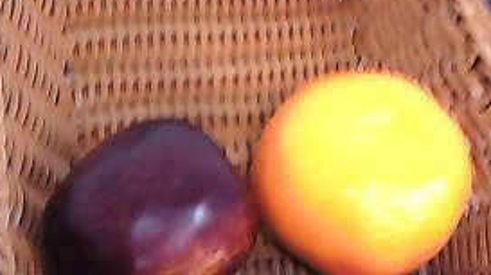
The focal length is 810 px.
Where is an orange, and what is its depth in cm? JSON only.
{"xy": [362, 168], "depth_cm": 26.5}
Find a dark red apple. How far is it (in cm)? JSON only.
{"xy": [150, 218], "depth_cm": 24.5}
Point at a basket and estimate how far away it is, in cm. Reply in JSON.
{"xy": [90, 38], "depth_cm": 34.8}
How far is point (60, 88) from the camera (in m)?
0.32
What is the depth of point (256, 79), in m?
0.35
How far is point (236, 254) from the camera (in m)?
0.26
